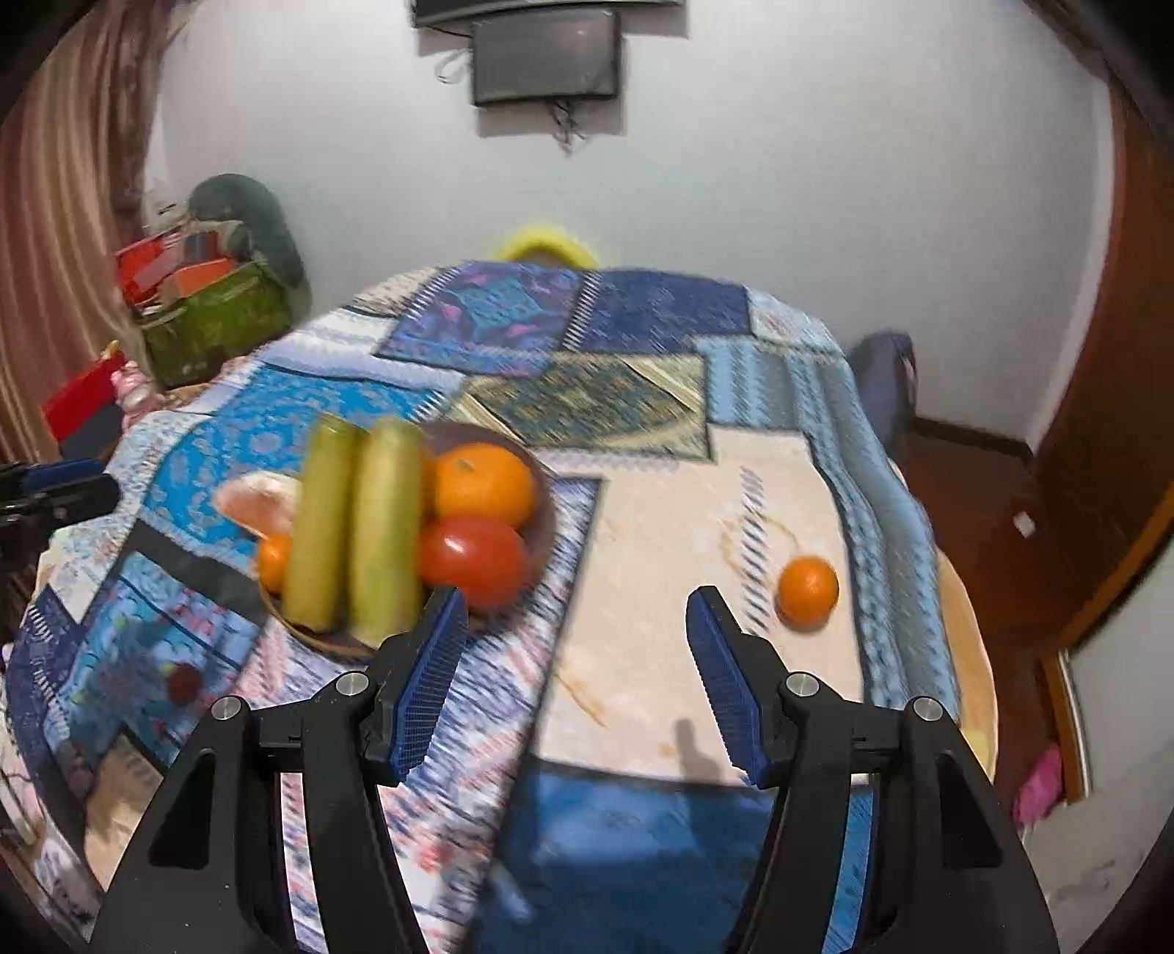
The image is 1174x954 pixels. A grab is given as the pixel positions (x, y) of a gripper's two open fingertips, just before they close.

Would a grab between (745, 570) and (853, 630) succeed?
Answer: Yes

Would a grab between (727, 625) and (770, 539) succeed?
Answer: No

